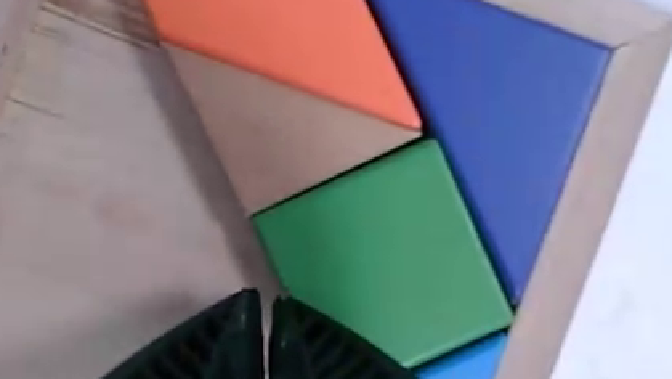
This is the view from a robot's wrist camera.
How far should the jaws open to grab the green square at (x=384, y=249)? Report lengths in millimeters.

32 mm

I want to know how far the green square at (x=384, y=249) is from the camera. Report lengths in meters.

0.128 m

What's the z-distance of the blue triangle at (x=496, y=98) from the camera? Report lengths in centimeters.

12.7 cm

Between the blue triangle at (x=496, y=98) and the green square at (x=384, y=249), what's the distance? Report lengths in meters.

0.033 m

